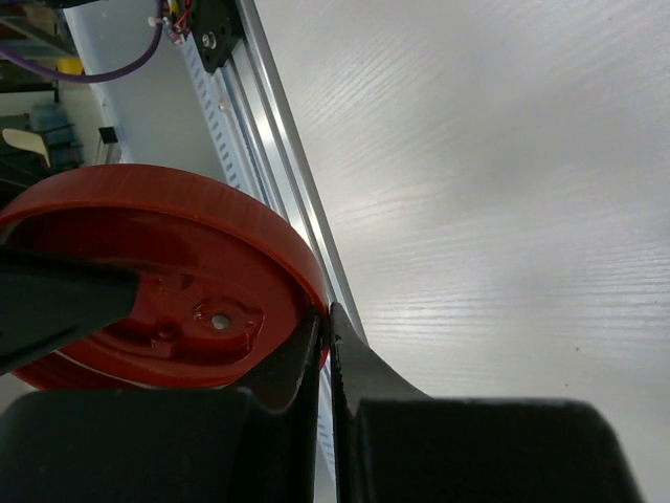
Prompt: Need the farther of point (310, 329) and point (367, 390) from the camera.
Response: The farther one is point (310, 329).

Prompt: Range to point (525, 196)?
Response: Estimated at 18.4 cm.

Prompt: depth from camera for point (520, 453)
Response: Depth: 3.1 cm.

